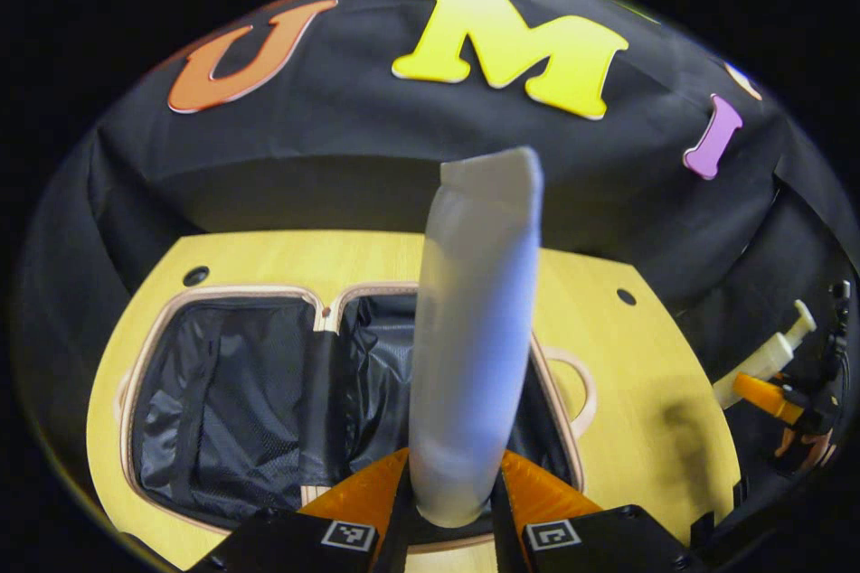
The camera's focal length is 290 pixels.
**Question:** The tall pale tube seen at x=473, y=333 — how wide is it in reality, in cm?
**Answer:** Approx. 3 centimetres.

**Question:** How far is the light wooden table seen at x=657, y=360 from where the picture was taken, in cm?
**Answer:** Approx. 43 centimetres.

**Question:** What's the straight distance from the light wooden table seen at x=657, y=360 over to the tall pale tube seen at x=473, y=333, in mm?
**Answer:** Approx. 511 millimetres.

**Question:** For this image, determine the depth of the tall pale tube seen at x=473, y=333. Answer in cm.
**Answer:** Approx. 7 centimetres.

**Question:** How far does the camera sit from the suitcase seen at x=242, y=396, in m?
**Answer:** Approx. 0.20 metres.

